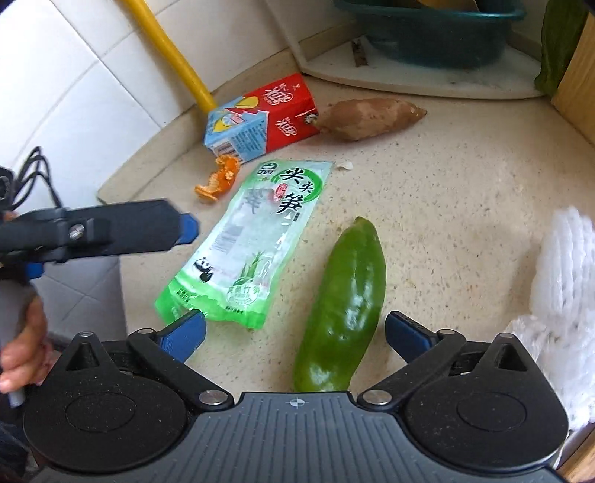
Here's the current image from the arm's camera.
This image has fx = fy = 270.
The vector from the bench @ 465,185 to the spot at pixel 450,61 has a length of 15 cm.
Taking depth into account, the green pepper @ 346,304 and the green wrapper @ 257,237 are 9 cm apart.
The bench @ 465,185 lies at roughly 17 cm from the camera.
Between the green wrapper @ 257,237 and the green pepper @ 346,304, the one more in the foreground is the green pepper.
The spot at pixel 278,91 appears at a camera distance of 23 cm.
The distance from the camera to the spot at pixel 215,379 is 17 cm.
As for the spot at pixel 186,29 and the spot at pixel 262,336, the farther away is the spot at pixel 186,29.
